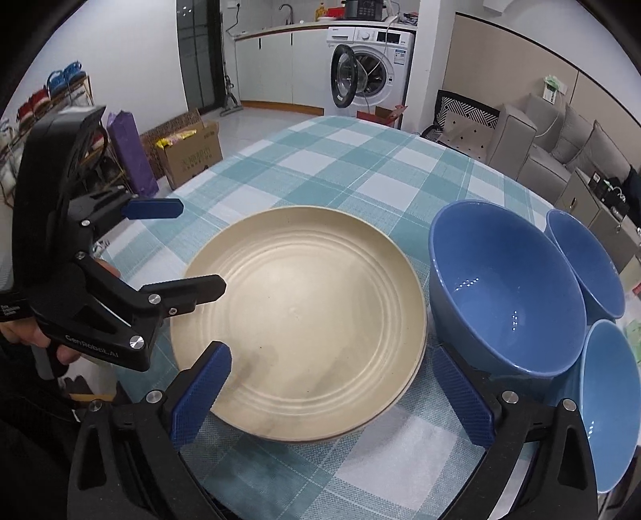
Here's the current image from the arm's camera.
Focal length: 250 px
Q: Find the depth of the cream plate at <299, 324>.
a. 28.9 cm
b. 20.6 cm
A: b. 20.6 cm
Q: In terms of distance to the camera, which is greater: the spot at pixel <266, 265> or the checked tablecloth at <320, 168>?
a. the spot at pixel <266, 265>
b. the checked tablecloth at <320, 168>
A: b. the checked tablecloth at <320, 168>
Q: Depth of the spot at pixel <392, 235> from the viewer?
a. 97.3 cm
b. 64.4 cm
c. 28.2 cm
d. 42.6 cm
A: c. 28.2 cm
